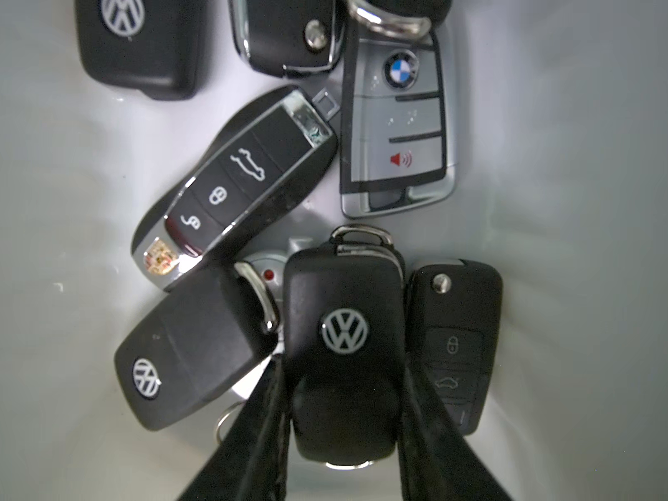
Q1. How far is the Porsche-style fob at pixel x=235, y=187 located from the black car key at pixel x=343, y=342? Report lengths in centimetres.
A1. Around 5.7 centimetres

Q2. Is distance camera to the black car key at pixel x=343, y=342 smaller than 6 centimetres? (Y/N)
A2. N

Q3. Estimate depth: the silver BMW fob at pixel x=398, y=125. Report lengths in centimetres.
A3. Around 9.7 centimetres

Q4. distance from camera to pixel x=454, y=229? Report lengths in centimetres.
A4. Around 11.2 centimetres

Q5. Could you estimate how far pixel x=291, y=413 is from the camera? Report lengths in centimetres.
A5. Around 8.0 centimetres

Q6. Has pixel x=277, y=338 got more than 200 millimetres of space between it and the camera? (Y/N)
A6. N

